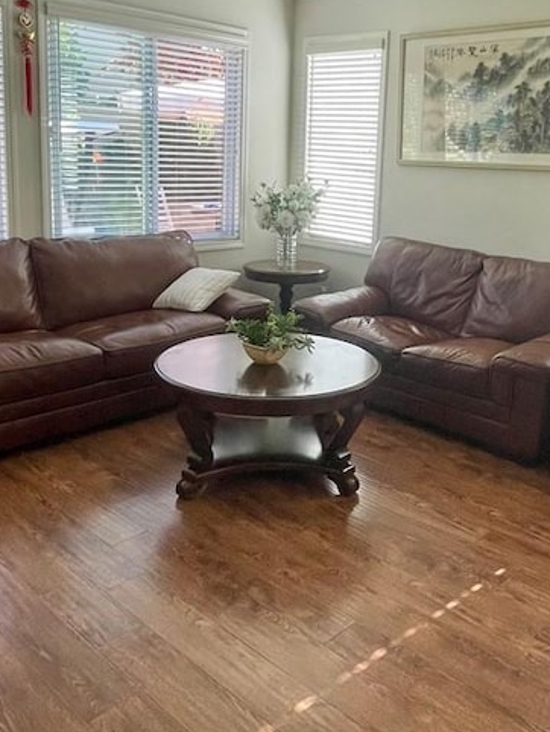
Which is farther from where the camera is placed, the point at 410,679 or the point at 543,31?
the point at 543,31

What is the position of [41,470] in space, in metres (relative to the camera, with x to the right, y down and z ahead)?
(-1.06, 0.46, 3.45)

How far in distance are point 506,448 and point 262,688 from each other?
6.24 ft

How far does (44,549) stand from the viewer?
2.81m

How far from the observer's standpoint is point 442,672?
7.09ft

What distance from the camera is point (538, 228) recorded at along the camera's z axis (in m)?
4.19

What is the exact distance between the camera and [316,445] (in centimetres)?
347

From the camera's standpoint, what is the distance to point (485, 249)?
4.49 meters

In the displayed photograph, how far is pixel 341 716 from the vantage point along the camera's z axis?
2013 mm

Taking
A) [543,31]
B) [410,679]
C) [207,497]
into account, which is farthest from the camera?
[543,31]

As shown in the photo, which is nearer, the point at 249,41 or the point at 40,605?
the point at 40,605

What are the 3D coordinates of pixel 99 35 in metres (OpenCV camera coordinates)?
(-1.10, -2.08, 4.35)

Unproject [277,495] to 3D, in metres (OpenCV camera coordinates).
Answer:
(0.02, 0.56, 3.20)

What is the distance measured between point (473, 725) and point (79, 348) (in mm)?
2514

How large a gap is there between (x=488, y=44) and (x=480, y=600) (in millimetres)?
3355

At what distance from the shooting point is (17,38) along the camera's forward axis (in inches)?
158

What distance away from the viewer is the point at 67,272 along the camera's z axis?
13.8 feet

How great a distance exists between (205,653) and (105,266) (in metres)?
2.71

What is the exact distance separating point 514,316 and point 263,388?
183 centimetres

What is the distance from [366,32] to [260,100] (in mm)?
974

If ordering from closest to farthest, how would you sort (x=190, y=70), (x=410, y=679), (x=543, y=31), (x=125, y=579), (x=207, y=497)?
(x=410, y=679) → (x=125, y=579) → (x=207, y=497) → (x=543, y=31) → (x=190, y=70)

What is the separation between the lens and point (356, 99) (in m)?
5.05

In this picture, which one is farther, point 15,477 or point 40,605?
point 15,477
